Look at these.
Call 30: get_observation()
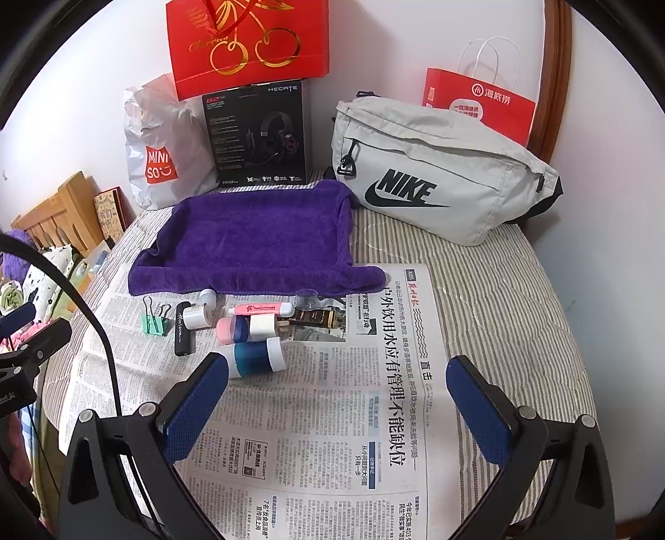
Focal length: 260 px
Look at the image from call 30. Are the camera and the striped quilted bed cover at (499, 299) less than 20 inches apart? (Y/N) Y
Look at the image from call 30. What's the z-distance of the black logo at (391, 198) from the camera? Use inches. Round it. approx. 16 inches
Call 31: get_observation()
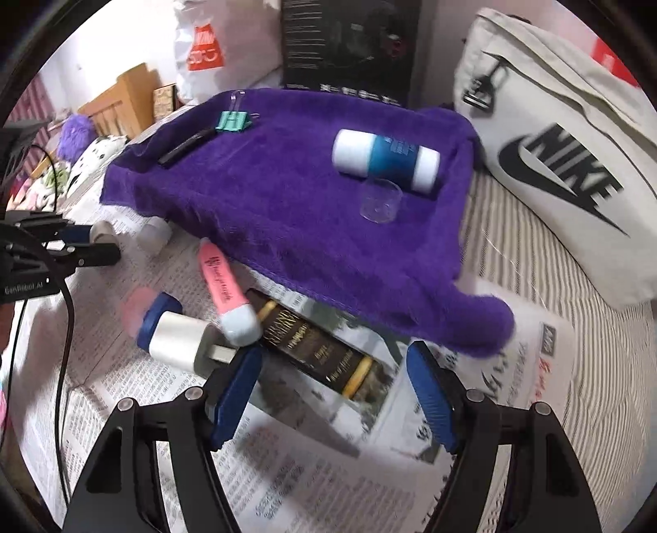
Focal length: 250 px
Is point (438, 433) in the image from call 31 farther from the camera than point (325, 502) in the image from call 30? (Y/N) N
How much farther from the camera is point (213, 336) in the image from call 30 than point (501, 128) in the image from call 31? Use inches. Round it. 5 inches
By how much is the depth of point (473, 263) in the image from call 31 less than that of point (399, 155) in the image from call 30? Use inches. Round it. 8 inches
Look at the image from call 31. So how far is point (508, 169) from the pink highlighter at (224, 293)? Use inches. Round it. approx. 10 inches
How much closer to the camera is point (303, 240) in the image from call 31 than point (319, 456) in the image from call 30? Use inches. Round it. 3 inches
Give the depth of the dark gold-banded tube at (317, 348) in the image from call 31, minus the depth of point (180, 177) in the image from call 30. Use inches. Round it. -13 inches
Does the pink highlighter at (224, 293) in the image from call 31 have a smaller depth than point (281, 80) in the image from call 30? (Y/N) Y
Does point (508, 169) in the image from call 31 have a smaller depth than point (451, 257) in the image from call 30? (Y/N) Y
